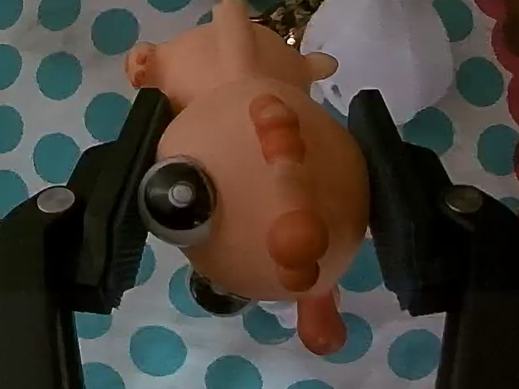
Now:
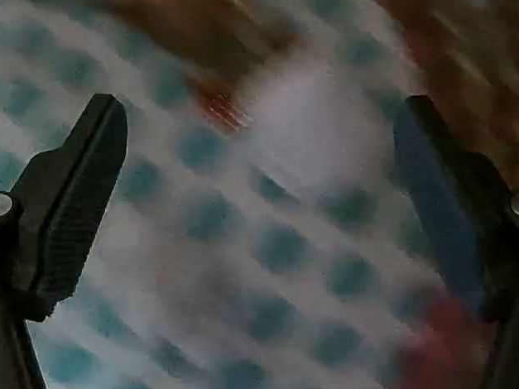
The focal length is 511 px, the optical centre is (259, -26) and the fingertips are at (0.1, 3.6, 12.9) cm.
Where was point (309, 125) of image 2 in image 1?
[371, 45]
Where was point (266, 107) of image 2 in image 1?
[322, 32]
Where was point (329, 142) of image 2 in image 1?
[396, 61]
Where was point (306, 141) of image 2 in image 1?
[371, 63]
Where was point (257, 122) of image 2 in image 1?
[315, 49]
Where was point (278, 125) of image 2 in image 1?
[339, 49]
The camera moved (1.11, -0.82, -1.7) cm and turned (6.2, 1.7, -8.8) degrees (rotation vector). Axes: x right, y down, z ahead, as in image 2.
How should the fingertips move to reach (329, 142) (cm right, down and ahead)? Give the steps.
Same point in image 1: (396, 61)
Lens distortion: small
Without the rotation = (396, 61) rotated by (-6.2, -1.7, 8.8) degrees = (364, 138)
Parallax in x = 364 - 329 = 35 px
Pixels from centre = 364 - 259 = 105 px
Depth = (focal length * move right - pixels from centre * move ahead) / parallax = (511 * 1.11 - 105 * (-1.7)) / 35 = (567.21 - (-178.5)) / 35 = 745.71 / 35 = 21.3 cm
Right of the camera ~ 3.1 cm
Down from the camera ~ 7.4 cm
From the fingertips = (right, down, depth) - fingertips = (3.1, 7.4, 21.3) - (0.1, 3.6, 12.9) = (3.0, 3.8, 8.4) cm
If I closed now, would that point be between the fingertips? no
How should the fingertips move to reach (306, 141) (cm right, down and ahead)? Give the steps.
Same point in image 1: (371, 63)
Lens distortion: small
Without the rotation = (371, 63) rotated by (-6.2, -1.7, 8.8) degrees = (339, 136)
Parallax in x = 339 - 306 = 33 px
Pixels from centre = 339 - 259 = 80 px
Depth = (focal length * move right - pixels from centre * move ahead) / parallax = (511 * 1.11 - 80 * (-1.7)) / 33 = (567.21 - (-136)) / 33 = 703.21 / 33 = 21.3 cm
Right of the camera ~ 2.1 cm
Down from the camera ~ 7.3 cm
From the fingertips = (right, down, depth) - fingertips = (2.1, 7.3, 21.3) - (0.1, 3.6, 12.9) = (2.0, 3.7, 8.4) cm
If I closed now, would that point be between the fingertips? no
